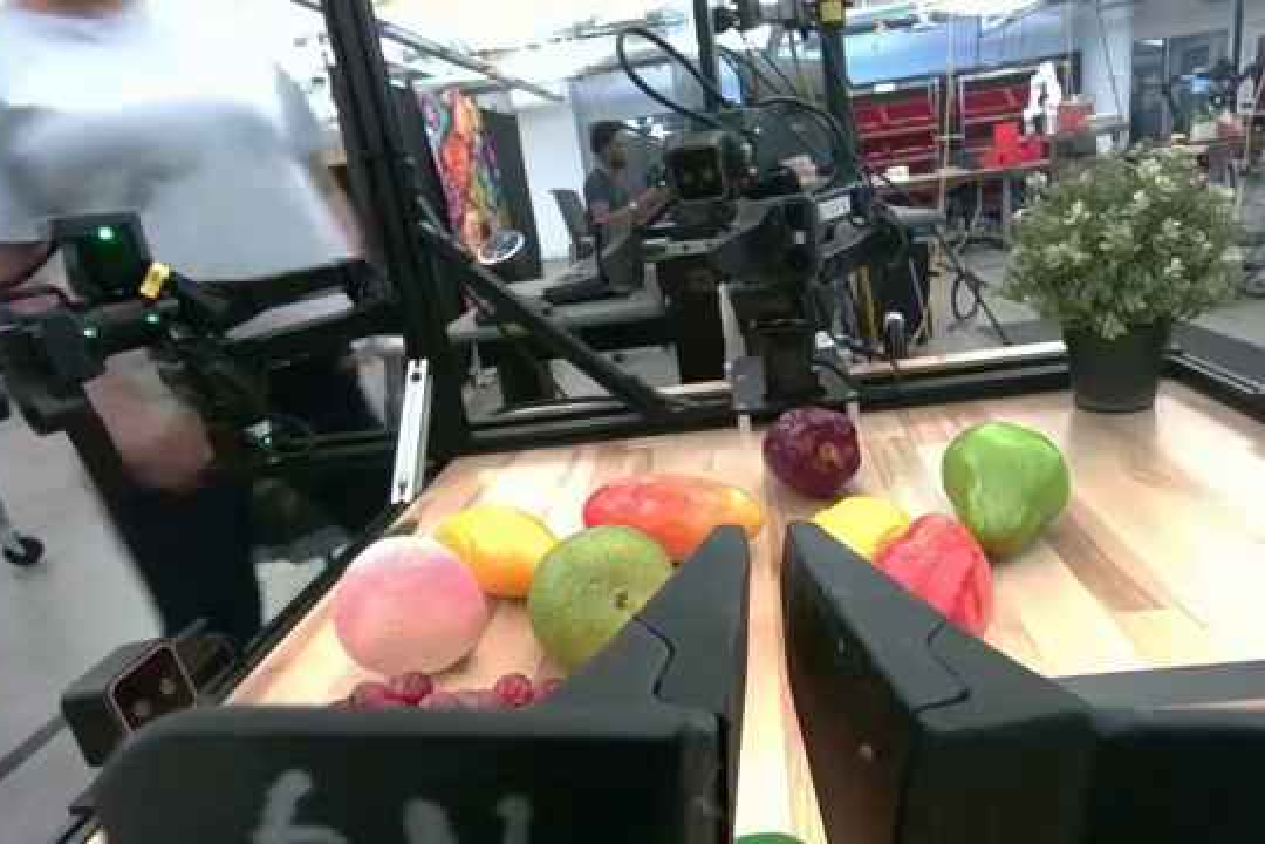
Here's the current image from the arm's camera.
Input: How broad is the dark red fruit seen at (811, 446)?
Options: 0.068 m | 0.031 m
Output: 0.068 m
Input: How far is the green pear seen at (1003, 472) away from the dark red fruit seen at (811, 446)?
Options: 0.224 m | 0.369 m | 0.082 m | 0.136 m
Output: 0.136 m
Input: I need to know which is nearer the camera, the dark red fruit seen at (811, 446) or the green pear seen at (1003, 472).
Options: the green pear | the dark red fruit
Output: the green pear
